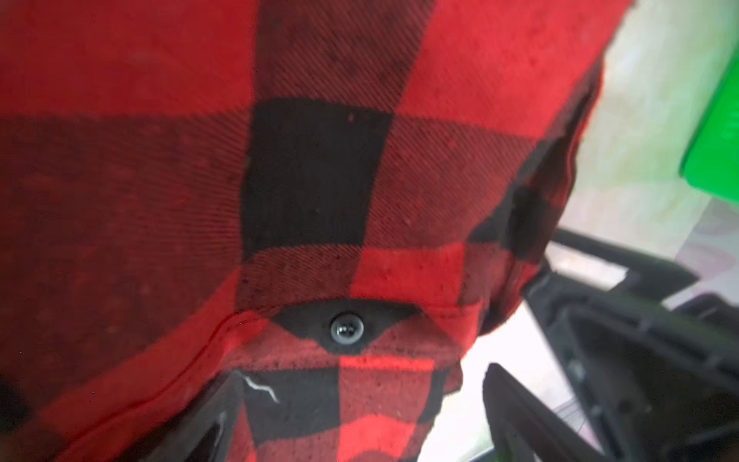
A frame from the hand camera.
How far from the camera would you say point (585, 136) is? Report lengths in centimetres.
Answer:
16.5
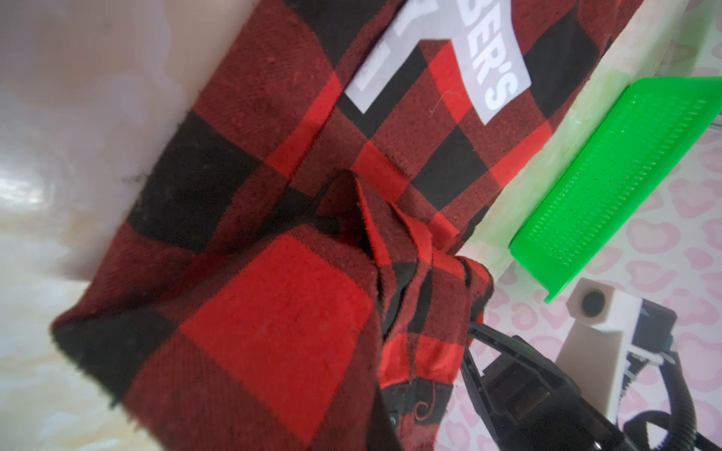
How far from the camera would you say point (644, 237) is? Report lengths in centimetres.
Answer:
51.2
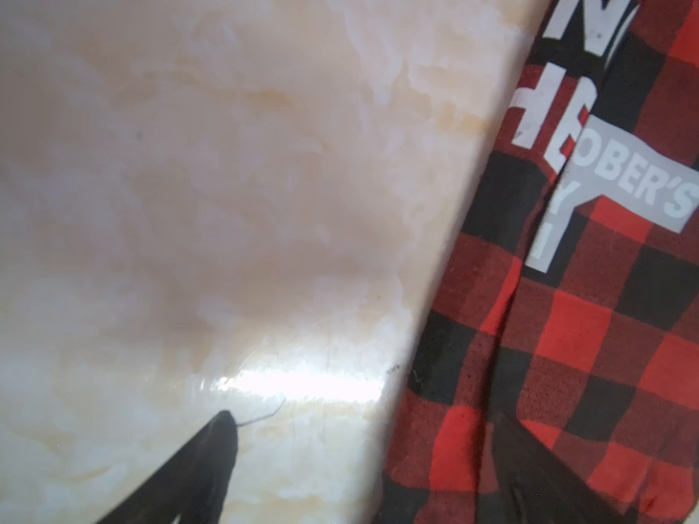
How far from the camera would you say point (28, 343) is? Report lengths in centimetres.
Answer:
11.6
